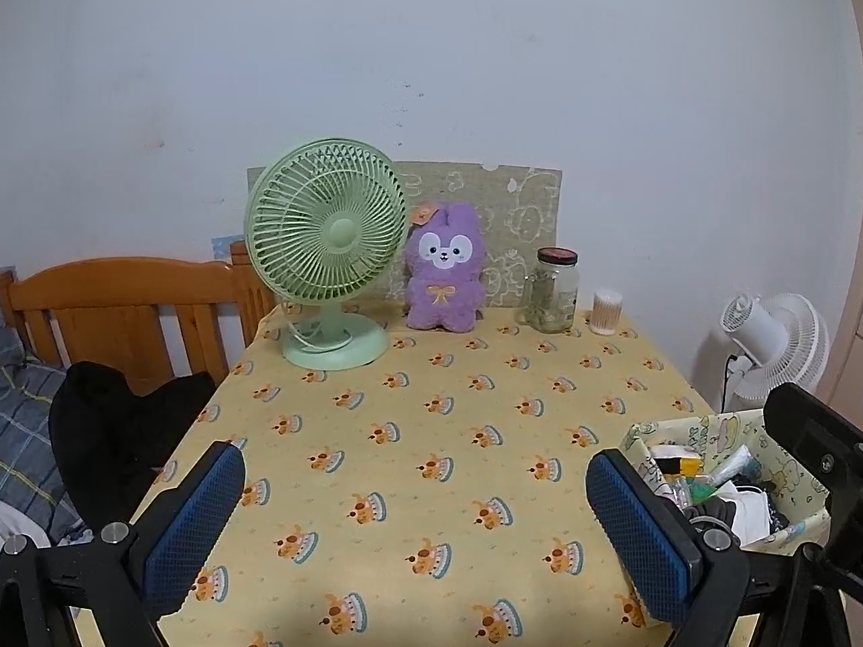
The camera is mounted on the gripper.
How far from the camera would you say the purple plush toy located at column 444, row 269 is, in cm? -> About 68.0cm.
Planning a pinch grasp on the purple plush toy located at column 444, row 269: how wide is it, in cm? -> Maybe 13.0cm.
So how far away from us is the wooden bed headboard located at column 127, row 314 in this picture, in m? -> 0.799m.
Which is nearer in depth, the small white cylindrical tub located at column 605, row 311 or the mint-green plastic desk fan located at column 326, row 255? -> The closer one is the mint-green plastic desk fan.
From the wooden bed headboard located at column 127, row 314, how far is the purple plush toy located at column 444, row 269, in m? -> They're about 0.732m apart.
